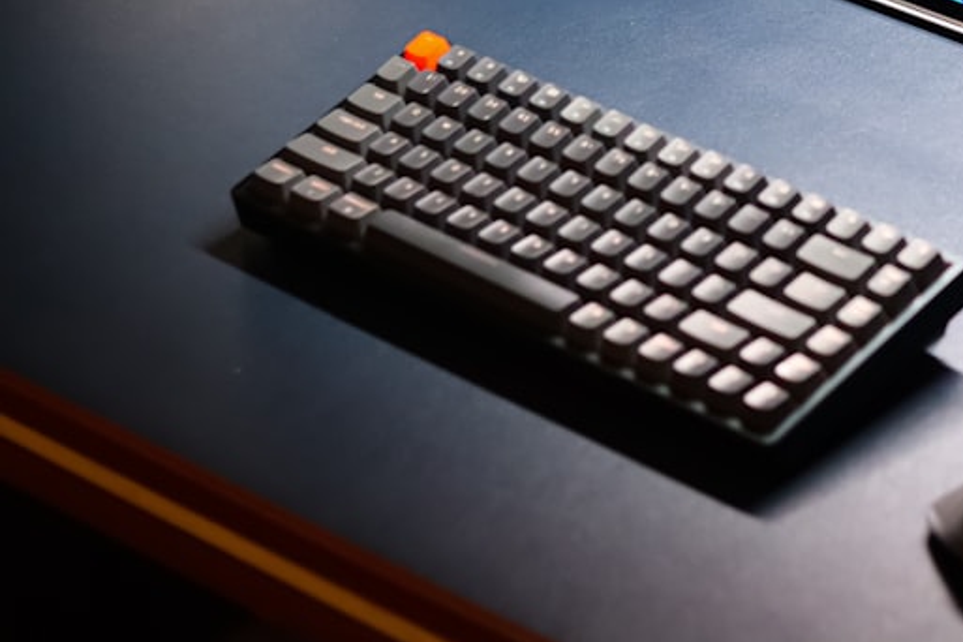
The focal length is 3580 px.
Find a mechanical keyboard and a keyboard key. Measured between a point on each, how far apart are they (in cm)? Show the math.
Mechanical keyboard: at (605, 241), depth ≈ 157.9 cm
Keyboard key: at (468, 269), depth ≈ 156.9 cm
Difference across the image ≈ 6.0 cm
Depth difference = 157.9 − 156.9 = 1.0 cm
Distance = √(difference across the image² + depth difference²) = √(6.0² + 1.0²) = 6.1 cm
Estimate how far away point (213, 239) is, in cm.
162.9
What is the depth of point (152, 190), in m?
1.656
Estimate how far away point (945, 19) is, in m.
1.771
